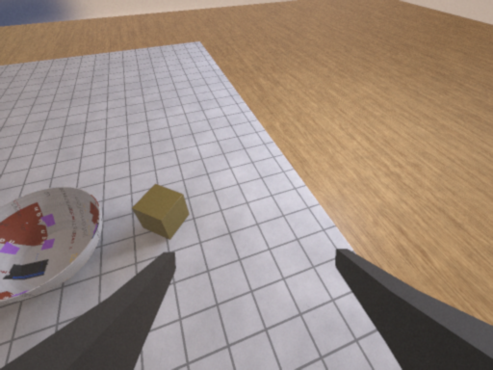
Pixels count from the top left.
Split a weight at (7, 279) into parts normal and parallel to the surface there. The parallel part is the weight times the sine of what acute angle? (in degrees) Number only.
47
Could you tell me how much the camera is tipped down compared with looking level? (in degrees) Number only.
47
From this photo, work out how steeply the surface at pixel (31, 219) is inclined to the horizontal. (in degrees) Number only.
54
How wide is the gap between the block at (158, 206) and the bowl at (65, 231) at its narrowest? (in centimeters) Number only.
3.5
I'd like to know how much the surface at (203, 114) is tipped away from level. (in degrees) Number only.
0
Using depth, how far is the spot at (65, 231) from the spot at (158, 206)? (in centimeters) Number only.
14.7
